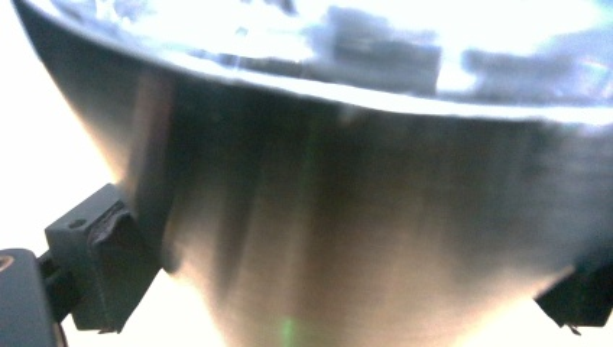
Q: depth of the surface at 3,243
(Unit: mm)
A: 203 millimeters
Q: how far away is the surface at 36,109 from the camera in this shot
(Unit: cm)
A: 31.9 centimeters
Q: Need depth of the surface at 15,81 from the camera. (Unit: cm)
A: 35.2 centimeters
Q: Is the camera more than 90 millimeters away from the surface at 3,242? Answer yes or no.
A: yes
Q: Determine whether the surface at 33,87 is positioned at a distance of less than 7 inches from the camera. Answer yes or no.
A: no
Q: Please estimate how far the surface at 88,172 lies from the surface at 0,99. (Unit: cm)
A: 16.7 centimeters
